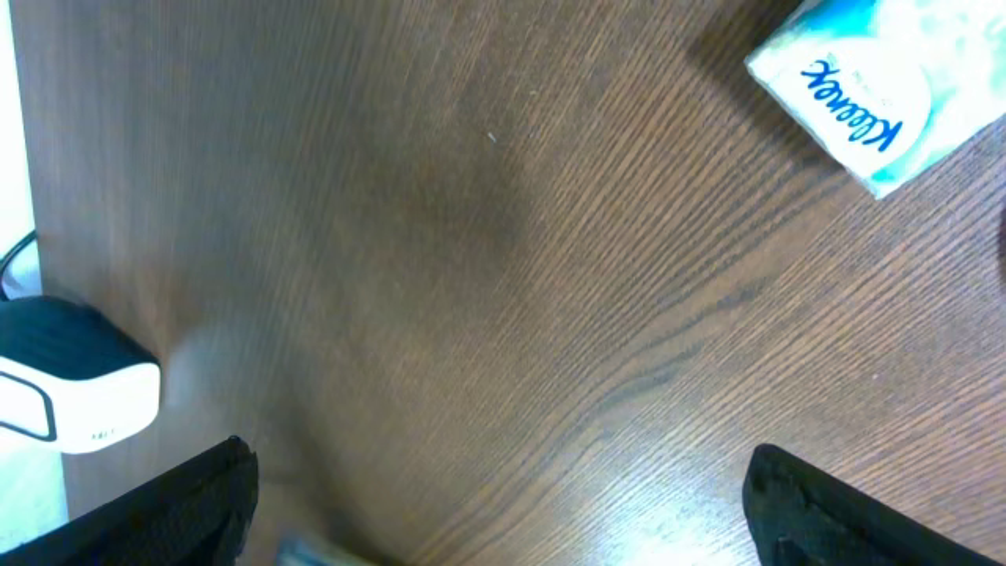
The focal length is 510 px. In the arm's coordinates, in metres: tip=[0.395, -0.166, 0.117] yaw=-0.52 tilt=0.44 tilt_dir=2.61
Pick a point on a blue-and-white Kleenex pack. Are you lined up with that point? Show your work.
Blue-and-white Kleenex pack: pixel (882, 69)
Going straight down, the gripper lands at: (636, 253)
Error right in the image ≈ 0.058 m
Error up in the image ≈ 0.066 m
Image right, in the arm's axes = (cos(yaw), sin(yaw)) = (cos(-0.52), sin(-0.52)) = (0.868, -0.497)
Image up, in the arm's axes = (-sin(yaw), cos(yaw)) = (0.497, 0.868)
Move = error right × image right + error up × image up = 0.058 × (0.868, -0.497) + 0.066 × (0.497, 0.868) = (0.083, 0.028) m
Target = tip + move = (0.395, -0.166) + (0.083, 0.028) = (0.478, -0.138) m
Distance to move = √(0.083² + 0.028²) = 0.088 m
Lined up (within 0.02 m)? 0.088 ≥ 0.02, so no
